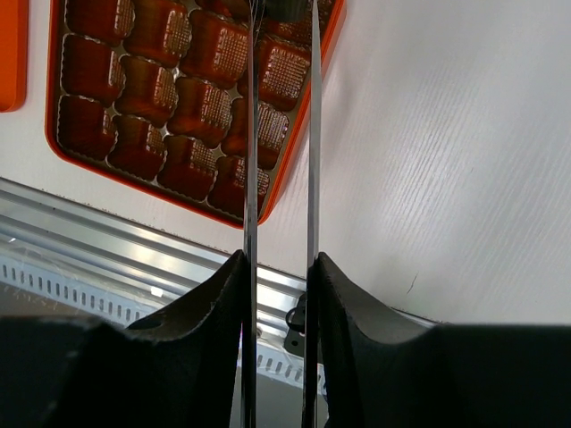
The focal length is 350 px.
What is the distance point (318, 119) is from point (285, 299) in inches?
6.92

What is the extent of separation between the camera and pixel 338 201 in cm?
30.2

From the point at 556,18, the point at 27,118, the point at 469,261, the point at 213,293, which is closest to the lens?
the point at 213,293

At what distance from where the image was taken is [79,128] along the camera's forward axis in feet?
0.940

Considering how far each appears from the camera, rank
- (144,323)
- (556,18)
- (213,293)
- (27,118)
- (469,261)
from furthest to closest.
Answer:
(27,118) → (469,261) → (556,18) → (213,293) → (144,323)

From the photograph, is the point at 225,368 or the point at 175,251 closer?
the point at 225,368

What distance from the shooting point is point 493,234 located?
287 millimetres

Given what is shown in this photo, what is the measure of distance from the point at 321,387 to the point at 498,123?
0.987 ft

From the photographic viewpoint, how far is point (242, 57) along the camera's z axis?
26.6 centimetres

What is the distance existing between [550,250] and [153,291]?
37.3cm

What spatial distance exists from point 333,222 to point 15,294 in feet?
1.258

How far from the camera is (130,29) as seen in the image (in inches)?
9.53

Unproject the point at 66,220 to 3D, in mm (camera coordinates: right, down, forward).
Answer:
(-227, 7, 361)

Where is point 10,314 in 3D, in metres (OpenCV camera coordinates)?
(-0.333, 0.121, 0.421)

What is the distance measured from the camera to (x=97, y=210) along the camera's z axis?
35.2cm

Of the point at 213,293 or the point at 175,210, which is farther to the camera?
the point at 175,210

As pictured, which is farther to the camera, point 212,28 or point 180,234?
point 180,234

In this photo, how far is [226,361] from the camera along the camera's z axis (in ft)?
0.293

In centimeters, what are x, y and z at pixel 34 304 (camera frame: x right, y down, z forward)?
(-29.5, 10.6, 40.8)

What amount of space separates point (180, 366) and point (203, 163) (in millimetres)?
254

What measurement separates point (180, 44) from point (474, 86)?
0.224 meters

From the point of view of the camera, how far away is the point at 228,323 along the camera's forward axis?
0.284 feet

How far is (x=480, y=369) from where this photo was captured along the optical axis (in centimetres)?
3.1
